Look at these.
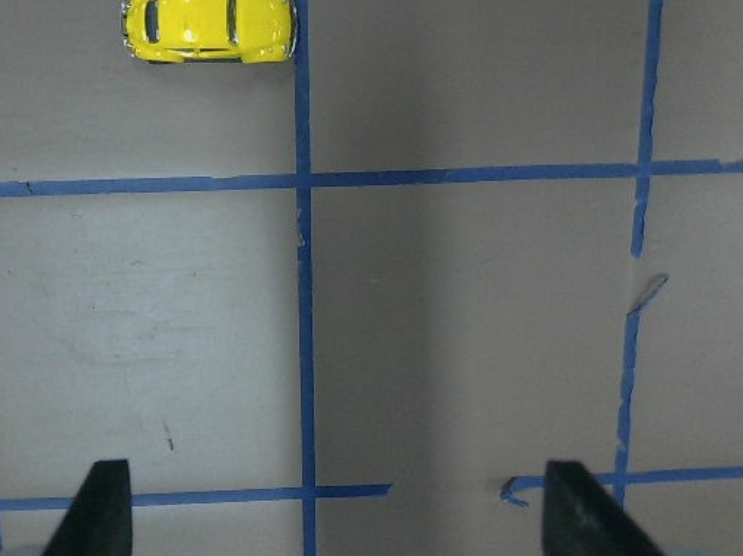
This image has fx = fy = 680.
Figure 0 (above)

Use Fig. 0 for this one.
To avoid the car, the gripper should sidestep right.
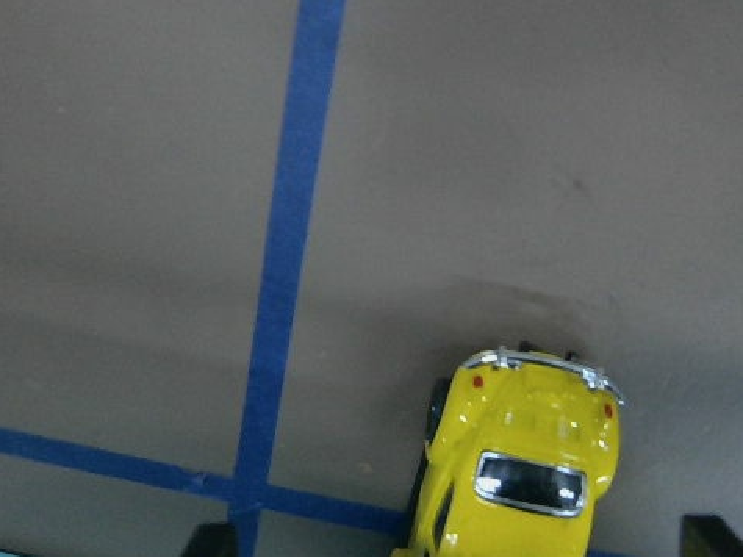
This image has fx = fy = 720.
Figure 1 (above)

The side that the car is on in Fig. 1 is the right.
